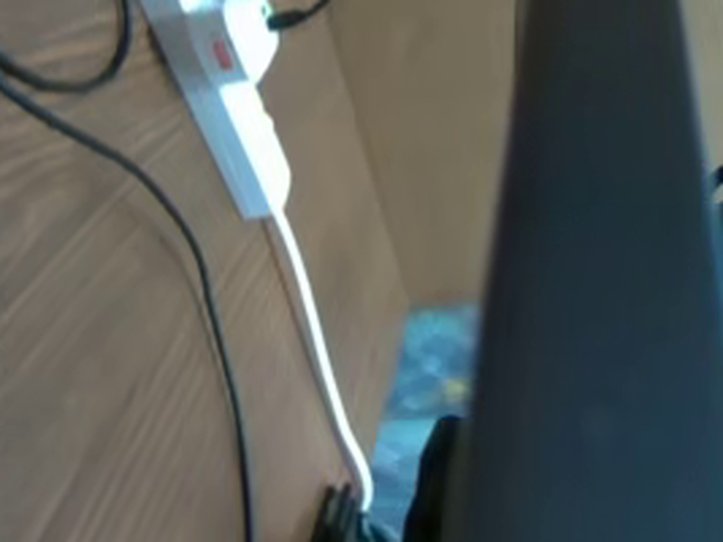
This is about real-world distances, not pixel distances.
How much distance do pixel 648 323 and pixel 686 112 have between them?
0.91 inches

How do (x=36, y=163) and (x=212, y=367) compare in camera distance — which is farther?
(x=212, y=367)

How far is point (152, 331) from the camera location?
0.49m

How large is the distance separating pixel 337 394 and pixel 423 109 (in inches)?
14.81

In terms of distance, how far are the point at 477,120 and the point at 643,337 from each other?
3.045 feet

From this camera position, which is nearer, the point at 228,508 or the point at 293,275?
the point at 228,508

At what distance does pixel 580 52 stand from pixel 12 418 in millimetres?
340

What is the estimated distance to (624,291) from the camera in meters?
0.06

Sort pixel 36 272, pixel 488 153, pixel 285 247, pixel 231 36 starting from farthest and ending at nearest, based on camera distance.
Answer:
pixel 488 153
pixel 285 247
pixel 231 36
pixel 36 272

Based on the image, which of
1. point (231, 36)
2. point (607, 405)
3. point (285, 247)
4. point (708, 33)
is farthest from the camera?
point (708, 33)

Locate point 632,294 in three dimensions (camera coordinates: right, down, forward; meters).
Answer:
(0.019, 0.002, 0.059)

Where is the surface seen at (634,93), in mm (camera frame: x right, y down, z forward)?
(24, -15, 74)

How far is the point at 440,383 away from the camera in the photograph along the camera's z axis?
1119mm

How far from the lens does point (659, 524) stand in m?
0.05

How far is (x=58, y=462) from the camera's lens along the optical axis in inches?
15.53

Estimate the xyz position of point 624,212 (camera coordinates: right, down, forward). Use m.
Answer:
(0.020, -0.004, 0.064)

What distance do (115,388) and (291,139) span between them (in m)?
0.36

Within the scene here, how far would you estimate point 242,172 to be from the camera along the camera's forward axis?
0.60 metres

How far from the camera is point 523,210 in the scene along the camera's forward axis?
66 millimetres

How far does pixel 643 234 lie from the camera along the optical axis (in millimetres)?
63

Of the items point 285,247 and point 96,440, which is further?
point 285,247

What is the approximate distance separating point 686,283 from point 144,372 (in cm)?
43.3

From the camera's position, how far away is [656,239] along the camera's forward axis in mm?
63
